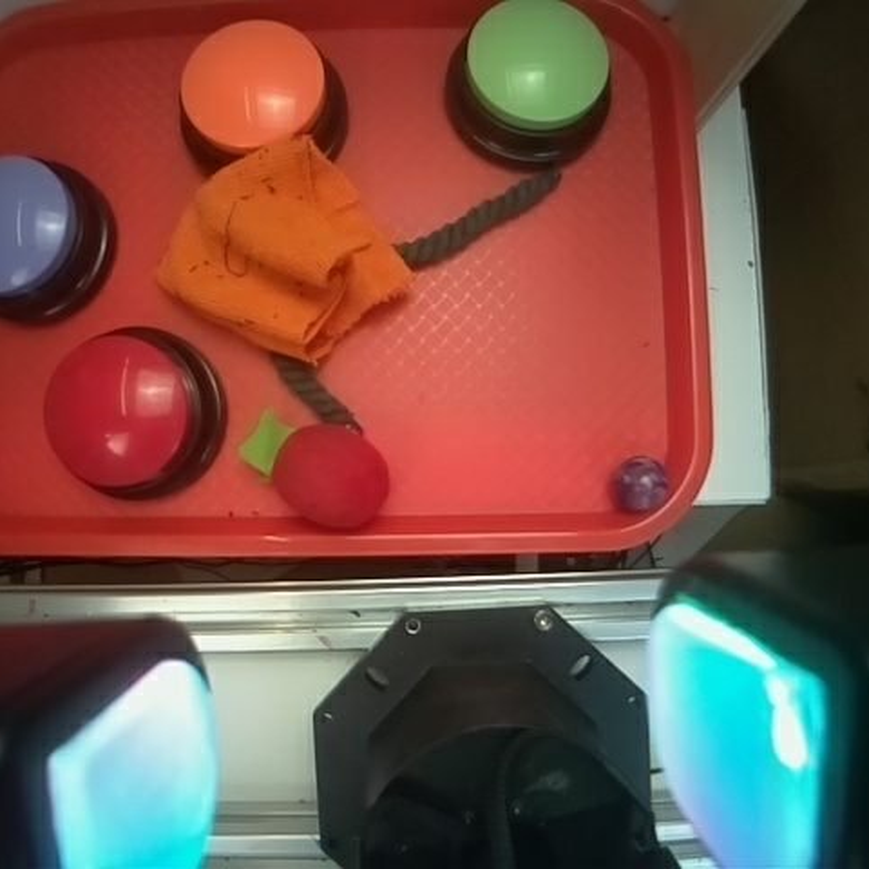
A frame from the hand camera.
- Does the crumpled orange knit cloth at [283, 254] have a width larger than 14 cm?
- No.
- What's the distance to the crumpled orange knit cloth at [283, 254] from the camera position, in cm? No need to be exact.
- 25 cm.
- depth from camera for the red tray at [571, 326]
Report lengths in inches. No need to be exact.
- 12 in.
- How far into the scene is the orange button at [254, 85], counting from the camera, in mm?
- 280 mm.
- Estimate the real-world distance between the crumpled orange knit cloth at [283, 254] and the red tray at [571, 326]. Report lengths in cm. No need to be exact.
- 15 cm.
